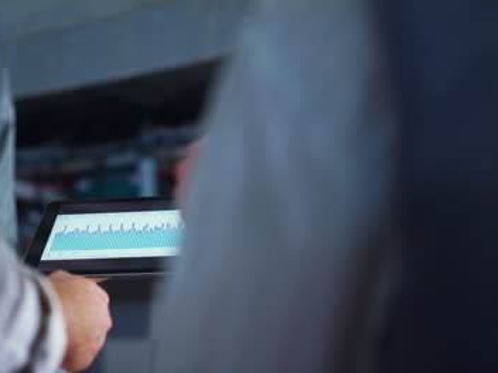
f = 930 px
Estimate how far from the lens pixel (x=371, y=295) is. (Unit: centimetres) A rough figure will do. 71 centimetres or so.
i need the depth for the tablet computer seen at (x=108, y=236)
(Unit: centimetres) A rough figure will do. About 113 centimetres.
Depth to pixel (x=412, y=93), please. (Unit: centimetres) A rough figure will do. It's 70 centimetres away.
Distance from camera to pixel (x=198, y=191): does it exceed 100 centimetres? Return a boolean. False
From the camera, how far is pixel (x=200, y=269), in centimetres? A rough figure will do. 73 centimetres.
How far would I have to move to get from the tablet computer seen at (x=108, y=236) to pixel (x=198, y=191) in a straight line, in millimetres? Around 400 millimetres, point to point.
